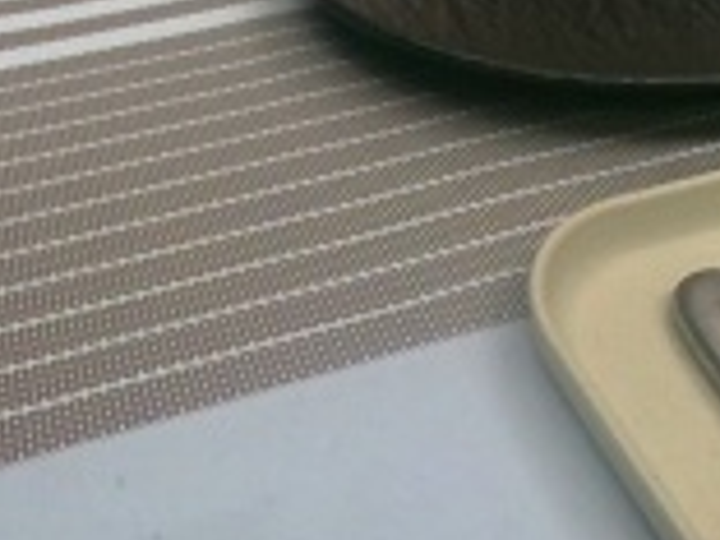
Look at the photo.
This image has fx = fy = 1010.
> Which lies at the greater depth: the surface at (30, 20) or the surface at (685, 431)?
the surface at (30, 20)
> Along the viewing direction, how far away is the surface at (666, 126) (cm)?
about 26.4cm
> i need the depth for the surface at (48, 426)
Report lengths in cm.
about 19.8cm
> Need to know the nearer one: the surface at (348, 85) or the surface at (680, 297).
the surface at (680, 297)
> How far is the surface at (30, 20) to the surface at (685, 431) (cm)?
about 24.3cm
> Taking depth into account, what's the distance between the surface at (454, 168) and the surface at (666, 126) (cm)?
about 5.9cm
> From where this photo was taken, how far away is the surface at (454, 168) (cm)?
about 25.5cm
> Could you tell me how far apart the surface at (680, 297) and the surface at (48, 426) really are (cm)?
about 13.1cm
